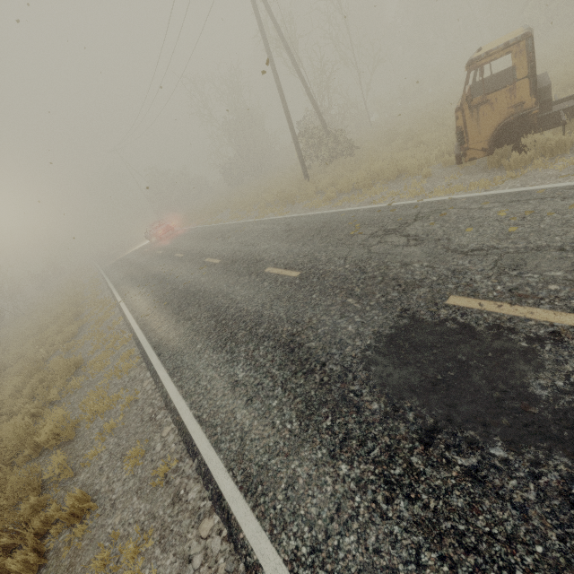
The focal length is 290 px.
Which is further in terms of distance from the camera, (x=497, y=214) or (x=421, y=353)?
(x=497, y=214)

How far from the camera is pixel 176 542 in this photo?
3291 mm

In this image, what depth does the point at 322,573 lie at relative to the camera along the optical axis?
2.36 metres

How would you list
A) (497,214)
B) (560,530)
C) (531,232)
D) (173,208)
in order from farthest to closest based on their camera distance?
(173,208) → (497,214) → (531,232) → (560,530)

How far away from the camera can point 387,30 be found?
106 ft

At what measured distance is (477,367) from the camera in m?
3.06

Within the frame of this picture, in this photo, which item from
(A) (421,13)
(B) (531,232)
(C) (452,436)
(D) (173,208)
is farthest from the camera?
(D) (173,208)

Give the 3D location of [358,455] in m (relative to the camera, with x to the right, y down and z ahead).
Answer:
(0.73, 1.72, 2.93)

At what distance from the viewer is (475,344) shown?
328 cm

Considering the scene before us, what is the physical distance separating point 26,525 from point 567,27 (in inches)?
1297

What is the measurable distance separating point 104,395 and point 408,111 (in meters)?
22.8

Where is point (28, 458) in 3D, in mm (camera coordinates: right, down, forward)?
(-5462, 3626, 6059)

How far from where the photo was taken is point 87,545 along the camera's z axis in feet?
12.4

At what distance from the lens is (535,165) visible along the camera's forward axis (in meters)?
6.40

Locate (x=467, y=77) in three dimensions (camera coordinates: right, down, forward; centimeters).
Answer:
(419, -485, 665)

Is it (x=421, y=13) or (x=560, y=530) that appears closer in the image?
(x=560, y=530)

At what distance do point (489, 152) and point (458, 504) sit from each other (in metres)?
8.00

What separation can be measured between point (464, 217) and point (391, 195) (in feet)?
12.4

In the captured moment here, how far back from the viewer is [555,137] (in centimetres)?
637

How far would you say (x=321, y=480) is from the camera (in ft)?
9.57
